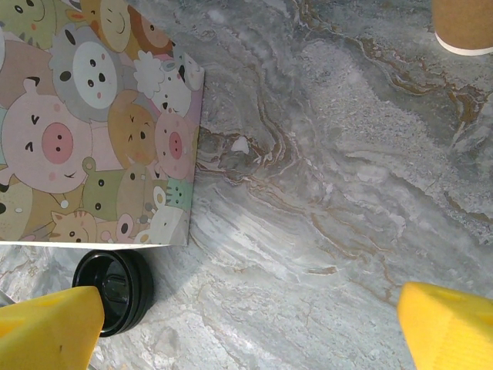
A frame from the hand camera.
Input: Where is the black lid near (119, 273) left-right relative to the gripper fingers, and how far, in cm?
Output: For the black lid near (119, 273): 14.1 centimeters to the left.
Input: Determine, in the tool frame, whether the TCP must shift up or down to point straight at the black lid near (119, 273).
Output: For pointing at the black lid near (119, 273), the required vertical shift in gripper coordinates is down.
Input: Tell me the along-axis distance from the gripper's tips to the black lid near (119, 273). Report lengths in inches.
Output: 7.3 inches in the pointing direction.
